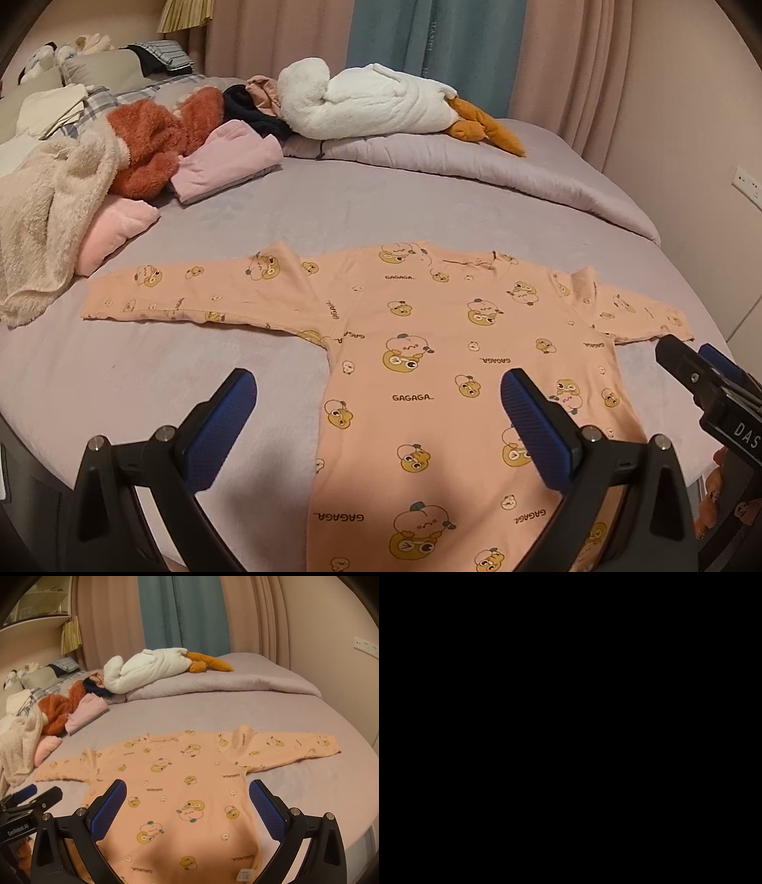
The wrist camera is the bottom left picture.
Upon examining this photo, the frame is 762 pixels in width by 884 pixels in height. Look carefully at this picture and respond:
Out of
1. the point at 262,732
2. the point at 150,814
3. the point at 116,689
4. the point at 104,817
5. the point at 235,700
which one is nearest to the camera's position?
the point at 104,817

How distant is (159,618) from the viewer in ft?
3.373

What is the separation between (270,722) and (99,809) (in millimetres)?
481

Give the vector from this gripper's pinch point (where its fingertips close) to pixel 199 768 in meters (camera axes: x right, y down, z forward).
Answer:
(0.020, 0.026, 0.176)

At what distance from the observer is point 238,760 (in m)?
0.308

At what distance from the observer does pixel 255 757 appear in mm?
309

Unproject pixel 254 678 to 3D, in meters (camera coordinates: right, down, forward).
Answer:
(0.309, -0.291, 0.609)

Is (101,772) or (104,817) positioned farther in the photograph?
(101,772)

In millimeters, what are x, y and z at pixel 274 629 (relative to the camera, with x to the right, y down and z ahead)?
(877, -1133, 983)

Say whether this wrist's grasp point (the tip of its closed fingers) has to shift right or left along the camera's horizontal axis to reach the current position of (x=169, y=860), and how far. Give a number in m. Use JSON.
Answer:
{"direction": "left", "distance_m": 0.031}

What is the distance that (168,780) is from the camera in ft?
0.951

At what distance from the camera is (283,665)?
121.7 centimetres

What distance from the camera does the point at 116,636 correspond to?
1130 mm

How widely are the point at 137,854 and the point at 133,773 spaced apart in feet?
0.610

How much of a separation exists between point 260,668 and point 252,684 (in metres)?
0.317

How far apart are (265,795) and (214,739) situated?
0.296 meters

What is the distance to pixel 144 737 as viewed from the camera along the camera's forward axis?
422 millimetres

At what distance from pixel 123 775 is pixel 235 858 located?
0.285m

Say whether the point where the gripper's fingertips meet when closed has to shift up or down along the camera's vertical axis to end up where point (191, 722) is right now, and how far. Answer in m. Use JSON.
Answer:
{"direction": "up", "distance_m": 0.089}

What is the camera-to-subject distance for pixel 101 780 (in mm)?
295

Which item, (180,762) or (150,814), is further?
(180,762)

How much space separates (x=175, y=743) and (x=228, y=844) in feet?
0.907

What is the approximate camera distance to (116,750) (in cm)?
39.6

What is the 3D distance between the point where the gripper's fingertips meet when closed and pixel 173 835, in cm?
13.2

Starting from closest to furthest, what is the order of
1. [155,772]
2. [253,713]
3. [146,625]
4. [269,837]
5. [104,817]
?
[104,817] → [269,837] → [155,772] → [253,713] → [146,625]

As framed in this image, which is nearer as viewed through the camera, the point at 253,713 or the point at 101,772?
the point at 101,772

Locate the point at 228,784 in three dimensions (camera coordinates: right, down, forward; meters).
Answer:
(0.073, 0.086, 0.261)
